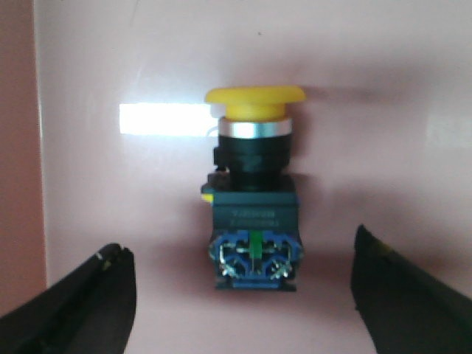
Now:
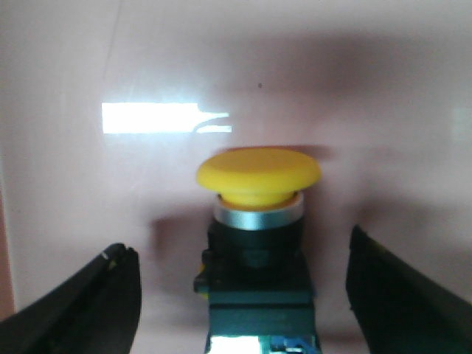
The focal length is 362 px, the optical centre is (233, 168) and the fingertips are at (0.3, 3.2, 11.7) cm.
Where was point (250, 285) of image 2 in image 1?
[246, 188]
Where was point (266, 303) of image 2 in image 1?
[259, 203]
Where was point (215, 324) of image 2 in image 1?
[217, 218]
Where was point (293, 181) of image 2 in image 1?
[283, 95]
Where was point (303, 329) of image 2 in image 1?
[288, 225]
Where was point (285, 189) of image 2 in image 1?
[275, 100]
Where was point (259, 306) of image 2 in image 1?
[253, 206]
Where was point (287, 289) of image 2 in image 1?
[276, 191]
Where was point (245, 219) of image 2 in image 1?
[243, 129]
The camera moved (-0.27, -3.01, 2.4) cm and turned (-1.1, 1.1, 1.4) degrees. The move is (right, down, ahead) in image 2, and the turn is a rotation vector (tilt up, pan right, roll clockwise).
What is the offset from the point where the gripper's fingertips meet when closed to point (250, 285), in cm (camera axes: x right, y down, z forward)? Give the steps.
Match in image 1: (246, 188)
Lens distortion: small
With the camera's turn undone = (246, 188) rotated by (1.1, -1.1, -1.4) degrees = (239, 181)
Disparity in y = 181 - 285 = -104 px
Pixels from centre = 181 - 168 = 13 px
Depth = (focal length * move down - pixels from centre * move ahead) / disparity = (362 * (-3.01) - 13 * 2.4) / (-104) = (-1089.62 - 31.2) / (-104) = -1120.82 / (-104) = 10.8 cm
Right of the camera = (x - centre x) * depth / focal length = (250 - 233) * 10.8 / 362 = 0.5 cm
Down from the camera = (y - centre y) * depth / focal length = (285 - 168) * 10.8 / 362 = 3.5 cm
Offset = (right, down, depth) - fingertips = (0.5, 3.5, 10.8) - (0.3, 3.2, 11.7) = (0.2, 0.3, -0.9) cm
Between the fingers? yes
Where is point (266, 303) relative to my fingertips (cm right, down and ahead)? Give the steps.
Match in image 1: (259, 203)
Lens distortion: small
With the camera's turn undone = (259, 203) rotated by (1.1, -1.1, -1.4) degrees = (253, 195)
Disparity in y = 195 - 303 = -108 px
Pixels from centre = 195 - 168 = 27 px
Depth = (focal length * move down - pixels from centre * move ahead) / disparity = (362 * (-3.01) - 27 * 2.4) / (-108) = (-1089.62 - 64.8) / (-108) = -1154.42 / (-108) = 10.7 cm
Right of the camera = (x - centre x) * depth / focal length = (266 - 233) * 10.7 / 362 = 1.0 cm
Down from the camera = (y - centre y) * depth / focal length = (303 - 168) * 10.7 / 362 = 4.0 cm
Offset = (right, down, depth) - fingertips = (1.0, 4.0, 10.7) - (0.3, 3.2, 11.7) = (0.7, 0.8, -1.0) cm
Between the fingers? yes
